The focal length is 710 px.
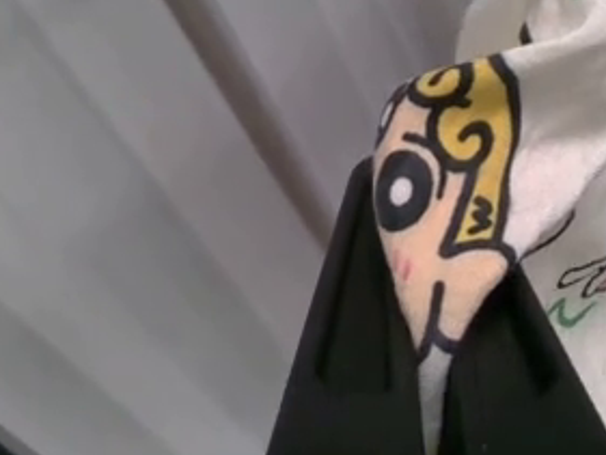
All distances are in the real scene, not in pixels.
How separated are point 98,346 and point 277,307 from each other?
31.2cm

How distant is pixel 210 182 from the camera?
3.483 ft

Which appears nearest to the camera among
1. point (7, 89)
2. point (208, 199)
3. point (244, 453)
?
point (7, 89)

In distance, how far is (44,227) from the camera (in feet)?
3.10

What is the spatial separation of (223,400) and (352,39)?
2.104 ft

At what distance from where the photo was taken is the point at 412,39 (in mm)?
1145

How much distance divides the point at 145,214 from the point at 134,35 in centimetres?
25.4

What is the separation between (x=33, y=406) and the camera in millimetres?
1051

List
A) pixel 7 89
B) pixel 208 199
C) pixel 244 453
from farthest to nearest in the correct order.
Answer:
1. pixel 244 453
2. pixel 208 199
3. pixel 7 89

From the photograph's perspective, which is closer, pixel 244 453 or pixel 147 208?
pixel 147 208

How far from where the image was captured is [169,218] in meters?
1.04

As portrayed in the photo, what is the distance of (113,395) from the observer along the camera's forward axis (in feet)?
3.67

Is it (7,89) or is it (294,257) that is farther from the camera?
(294,257)

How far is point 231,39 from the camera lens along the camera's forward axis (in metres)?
1.00

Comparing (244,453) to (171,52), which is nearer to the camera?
(171,52)

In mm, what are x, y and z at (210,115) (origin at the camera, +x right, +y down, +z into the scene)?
(-133, -163, 1019)

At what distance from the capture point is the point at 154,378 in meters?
1.14

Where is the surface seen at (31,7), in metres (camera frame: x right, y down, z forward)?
(-0.319, -0.260, 0.831)

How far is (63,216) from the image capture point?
951 mm

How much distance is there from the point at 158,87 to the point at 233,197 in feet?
0.72

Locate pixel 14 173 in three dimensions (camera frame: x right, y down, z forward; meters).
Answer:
(-0.360, -0.069, 0.895)

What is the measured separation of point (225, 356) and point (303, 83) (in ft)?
1.55

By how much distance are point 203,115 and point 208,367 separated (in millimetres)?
425
